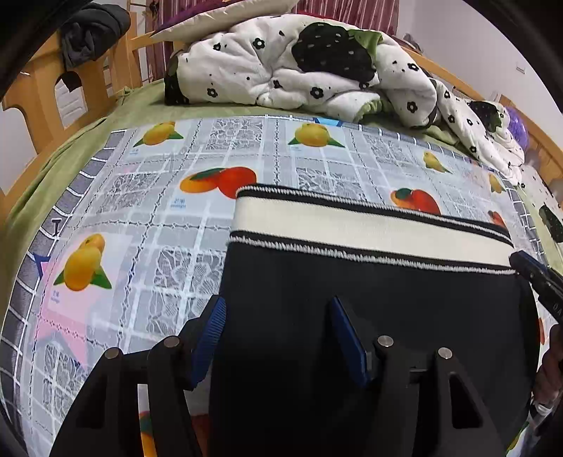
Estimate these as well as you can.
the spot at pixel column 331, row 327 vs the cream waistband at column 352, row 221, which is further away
The cream waistband at column 352, row 221
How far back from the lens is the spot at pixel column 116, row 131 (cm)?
28 cm
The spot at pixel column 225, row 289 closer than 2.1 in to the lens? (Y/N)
N
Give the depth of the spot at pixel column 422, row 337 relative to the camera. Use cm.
11 cm
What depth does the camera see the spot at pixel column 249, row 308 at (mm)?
122 mm
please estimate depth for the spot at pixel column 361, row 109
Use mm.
334 mm
